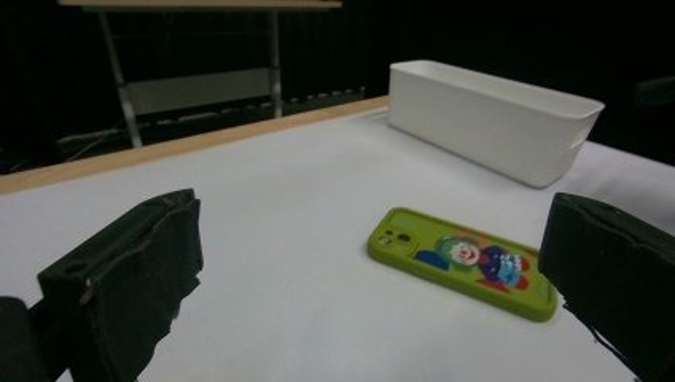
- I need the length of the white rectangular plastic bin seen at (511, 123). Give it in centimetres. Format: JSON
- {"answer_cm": 25.9}
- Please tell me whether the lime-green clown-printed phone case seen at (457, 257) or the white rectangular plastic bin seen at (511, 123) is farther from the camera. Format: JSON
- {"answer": "white rectangular plastic bin"}
